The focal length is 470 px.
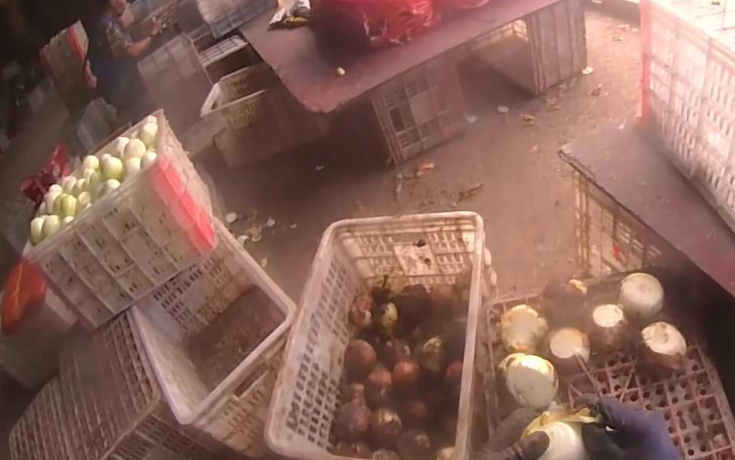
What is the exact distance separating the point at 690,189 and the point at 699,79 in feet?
0.56

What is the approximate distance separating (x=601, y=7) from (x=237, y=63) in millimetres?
1455

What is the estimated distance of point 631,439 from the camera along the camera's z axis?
30.9cm

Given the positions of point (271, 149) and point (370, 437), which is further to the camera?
point (271, 149)

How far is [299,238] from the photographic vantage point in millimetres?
1302

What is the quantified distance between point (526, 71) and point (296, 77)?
2.247 ft

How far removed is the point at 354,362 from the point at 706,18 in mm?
886

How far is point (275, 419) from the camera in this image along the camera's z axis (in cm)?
72.1

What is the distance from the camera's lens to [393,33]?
1.14m

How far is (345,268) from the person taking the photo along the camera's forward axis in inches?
37.02

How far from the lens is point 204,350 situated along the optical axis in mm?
1221

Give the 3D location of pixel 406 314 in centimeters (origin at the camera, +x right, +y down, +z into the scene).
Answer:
(7.3, 16.5, 90.6)

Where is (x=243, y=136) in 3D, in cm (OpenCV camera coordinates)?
(-43.9, -30.2, 154.4)

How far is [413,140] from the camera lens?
1.24 meters

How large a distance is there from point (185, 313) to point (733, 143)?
1.30 m

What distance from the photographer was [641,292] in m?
0.53

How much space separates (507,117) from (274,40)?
862 millimetres

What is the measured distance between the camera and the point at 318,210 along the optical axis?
1.35m

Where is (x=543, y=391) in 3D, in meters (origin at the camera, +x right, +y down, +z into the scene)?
(0.203, 0.203, 0.519)
